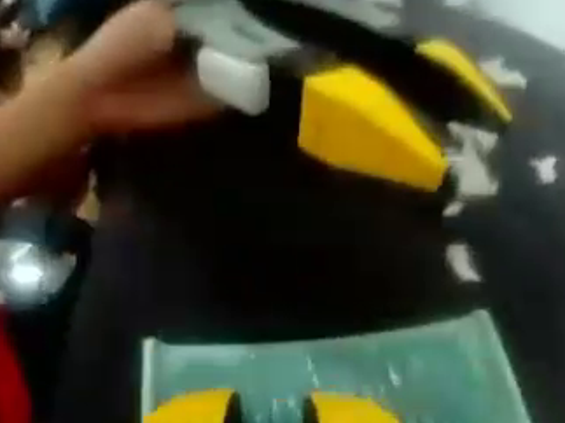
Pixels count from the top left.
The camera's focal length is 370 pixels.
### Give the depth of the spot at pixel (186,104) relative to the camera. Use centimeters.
It's 19.1 cm away.

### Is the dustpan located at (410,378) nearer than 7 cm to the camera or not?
No.

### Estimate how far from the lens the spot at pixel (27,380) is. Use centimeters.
23.1 cm from the camera.

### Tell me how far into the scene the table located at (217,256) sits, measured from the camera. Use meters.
I'd estimate 0.162 m.

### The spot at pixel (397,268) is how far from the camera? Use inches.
Approximately 6.6 in.

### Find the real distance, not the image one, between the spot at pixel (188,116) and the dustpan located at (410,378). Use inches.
Best guess: 6.7 in.

